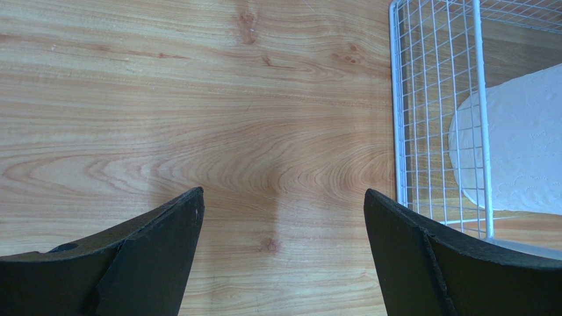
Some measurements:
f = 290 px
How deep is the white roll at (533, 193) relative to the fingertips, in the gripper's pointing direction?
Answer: 2.8 cm
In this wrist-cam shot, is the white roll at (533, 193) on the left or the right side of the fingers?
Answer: right
